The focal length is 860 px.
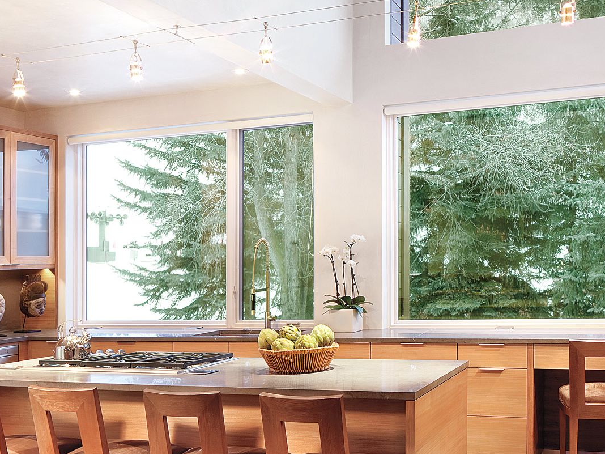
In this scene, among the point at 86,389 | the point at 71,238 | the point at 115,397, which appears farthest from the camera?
the point at 71,238

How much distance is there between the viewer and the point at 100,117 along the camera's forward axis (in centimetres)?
674

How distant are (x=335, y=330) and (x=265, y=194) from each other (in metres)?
1.22

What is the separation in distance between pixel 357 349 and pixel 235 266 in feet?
4.80

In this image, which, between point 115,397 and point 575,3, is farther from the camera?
point 575,3

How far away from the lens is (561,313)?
5575 mm

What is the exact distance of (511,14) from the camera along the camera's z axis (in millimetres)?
5666

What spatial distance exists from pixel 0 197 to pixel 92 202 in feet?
2.88

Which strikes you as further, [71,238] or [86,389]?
[71,238]

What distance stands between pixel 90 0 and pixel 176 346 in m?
2.42

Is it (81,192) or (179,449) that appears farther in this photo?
(81,192)

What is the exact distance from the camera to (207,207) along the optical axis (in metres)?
6.60

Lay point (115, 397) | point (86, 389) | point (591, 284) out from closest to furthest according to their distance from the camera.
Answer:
1. point (86, 389)
2. point (115, 397)
3. point (591, 284)

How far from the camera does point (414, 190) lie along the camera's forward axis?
19.8ft

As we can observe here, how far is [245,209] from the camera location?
6.47 metres

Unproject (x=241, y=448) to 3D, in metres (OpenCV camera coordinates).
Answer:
(-0.24, 0.86, 3.33)

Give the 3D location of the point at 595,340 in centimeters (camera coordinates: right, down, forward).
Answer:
(155, 60, 459)

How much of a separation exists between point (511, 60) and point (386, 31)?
891mm

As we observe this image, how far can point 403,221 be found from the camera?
603 centimetres

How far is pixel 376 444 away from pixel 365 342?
2125mm

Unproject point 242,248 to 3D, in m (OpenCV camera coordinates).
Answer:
(-0.45, 0.16, 6.44)

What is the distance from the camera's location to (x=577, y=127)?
5.54m

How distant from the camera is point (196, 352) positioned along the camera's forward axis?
5.17 metres
